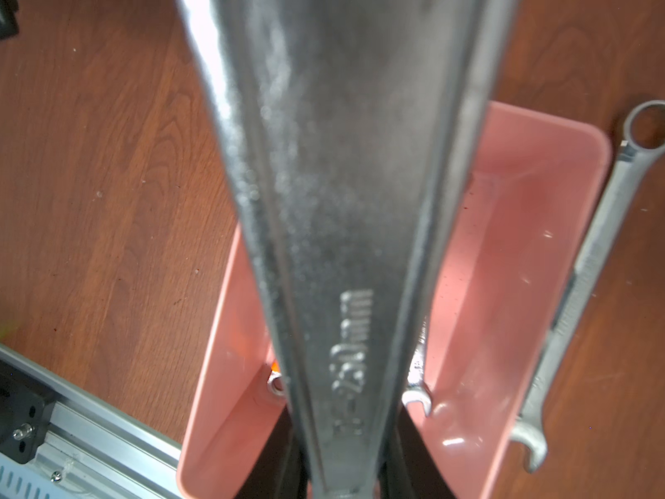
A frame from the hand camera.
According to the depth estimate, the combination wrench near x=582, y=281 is 18.7 centimetres from the camera.
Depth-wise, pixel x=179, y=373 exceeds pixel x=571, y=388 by 5.7 centimetres.
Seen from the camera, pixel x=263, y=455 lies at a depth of 6.3 centimetres.
